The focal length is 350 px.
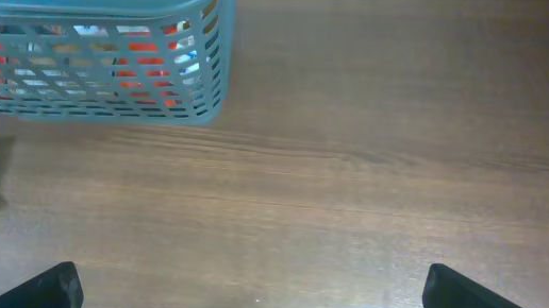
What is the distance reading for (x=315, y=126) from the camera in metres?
0.512

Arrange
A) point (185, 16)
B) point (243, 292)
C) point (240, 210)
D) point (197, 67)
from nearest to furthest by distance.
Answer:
point (185, 16) → point (197, 67) → point (243, 292) → point (240, 210)

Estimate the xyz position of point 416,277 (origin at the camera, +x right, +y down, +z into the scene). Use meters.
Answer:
(0.176, 0.155, 0.440)

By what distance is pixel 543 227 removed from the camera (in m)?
0.468

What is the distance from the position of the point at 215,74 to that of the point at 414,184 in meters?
0.306

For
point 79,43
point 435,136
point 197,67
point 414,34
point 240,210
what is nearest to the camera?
point 79,43

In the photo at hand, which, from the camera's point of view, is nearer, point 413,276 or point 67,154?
point 413,276

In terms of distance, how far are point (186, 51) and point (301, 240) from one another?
0.909 feet

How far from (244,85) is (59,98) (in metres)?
0.255

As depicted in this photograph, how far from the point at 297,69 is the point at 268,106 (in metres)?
0.080

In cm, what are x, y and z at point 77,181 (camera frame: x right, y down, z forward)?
(-28.1, 3.8, 47.2)

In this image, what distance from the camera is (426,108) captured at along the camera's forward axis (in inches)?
20.75

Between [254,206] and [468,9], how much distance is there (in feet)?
1.620

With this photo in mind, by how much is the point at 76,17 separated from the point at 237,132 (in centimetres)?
28.9

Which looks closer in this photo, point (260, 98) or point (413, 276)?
point (413, 276)

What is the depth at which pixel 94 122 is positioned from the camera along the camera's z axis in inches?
19.86

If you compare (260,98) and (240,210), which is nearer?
(240,210)

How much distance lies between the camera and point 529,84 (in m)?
0.547

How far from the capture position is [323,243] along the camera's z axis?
17.79 inches

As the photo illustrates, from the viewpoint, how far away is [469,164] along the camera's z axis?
49.7 cm

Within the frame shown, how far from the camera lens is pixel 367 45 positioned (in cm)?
56.8

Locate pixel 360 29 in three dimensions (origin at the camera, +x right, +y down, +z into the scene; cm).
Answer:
(14.1, -20.7, 57.9)

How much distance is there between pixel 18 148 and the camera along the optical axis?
0.487 meters
